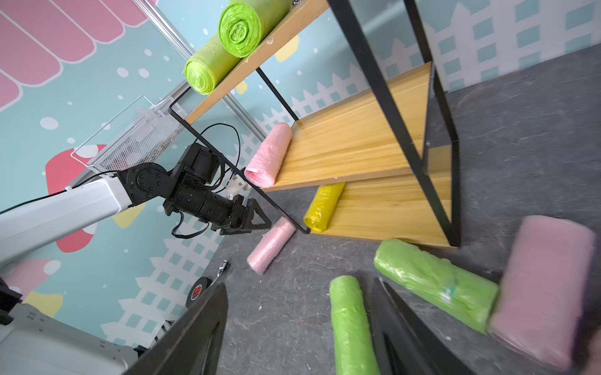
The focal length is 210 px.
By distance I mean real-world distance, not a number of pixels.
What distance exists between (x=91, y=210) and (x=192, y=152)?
174mm

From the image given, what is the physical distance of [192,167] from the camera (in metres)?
0.417

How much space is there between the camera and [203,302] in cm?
7.6

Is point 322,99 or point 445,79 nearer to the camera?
point 445,79

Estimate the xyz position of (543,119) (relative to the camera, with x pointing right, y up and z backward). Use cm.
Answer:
(40.3, 9.3, -34.2)

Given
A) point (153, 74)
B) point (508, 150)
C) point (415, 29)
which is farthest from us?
point (153, 74)

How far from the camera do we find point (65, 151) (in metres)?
0.549

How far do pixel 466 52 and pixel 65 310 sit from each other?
1111 millimetres

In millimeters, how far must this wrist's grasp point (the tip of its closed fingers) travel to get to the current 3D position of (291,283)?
390

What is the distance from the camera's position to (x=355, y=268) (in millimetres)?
384

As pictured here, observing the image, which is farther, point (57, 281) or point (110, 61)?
point (110, 61)

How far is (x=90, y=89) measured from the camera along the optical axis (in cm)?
59.4

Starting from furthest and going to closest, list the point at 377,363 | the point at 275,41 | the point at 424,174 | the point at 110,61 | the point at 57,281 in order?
the point at 110,61 → the point at 57,281 → the point at 377,363 → the point at 424,174 → the point at 275,41

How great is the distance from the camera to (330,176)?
302 mm

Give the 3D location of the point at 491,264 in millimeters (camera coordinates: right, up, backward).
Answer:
(253, -100, -271)

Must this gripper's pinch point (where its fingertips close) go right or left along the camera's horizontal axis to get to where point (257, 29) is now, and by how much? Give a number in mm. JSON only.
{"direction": "left", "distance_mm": 40}

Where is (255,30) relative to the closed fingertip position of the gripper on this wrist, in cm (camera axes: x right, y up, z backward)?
(-4.2, 19.5, -12.1)

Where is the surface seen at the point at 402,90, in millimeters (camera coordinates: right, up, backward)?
(161, 128, -318)

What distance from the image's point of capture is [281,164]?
0.418 m

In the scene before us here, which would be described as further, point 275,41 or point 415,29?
point 415,29

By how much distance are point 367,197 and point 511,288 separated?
0.845ft

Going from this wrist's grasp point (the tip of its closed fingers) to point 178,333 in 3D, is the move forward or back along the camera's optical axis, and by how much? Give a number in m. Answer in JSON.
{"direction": "back", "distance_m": 0.034}

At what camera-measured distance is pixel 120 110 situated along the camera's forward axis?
2.093ft

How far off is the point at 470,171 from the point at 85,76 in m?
0.957

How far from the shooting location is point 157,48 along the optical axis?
0.723 metres

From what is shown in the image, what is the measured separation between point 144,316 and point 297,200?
563 millimetres

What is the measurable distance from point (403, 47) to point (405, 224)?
40.6cm
